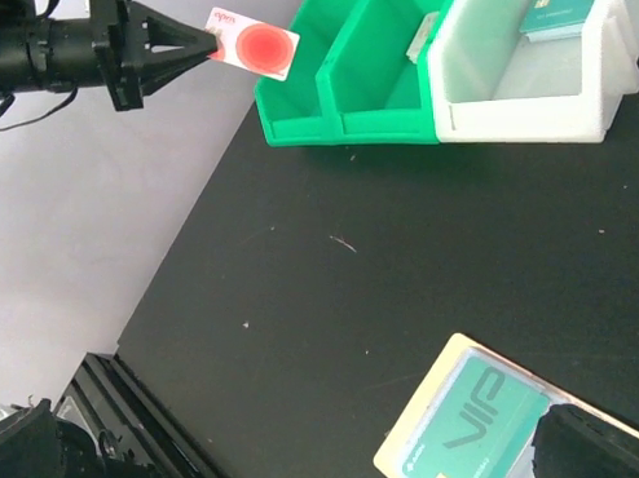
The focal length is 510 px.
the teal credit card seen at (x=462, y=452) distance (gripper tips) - 0.237m
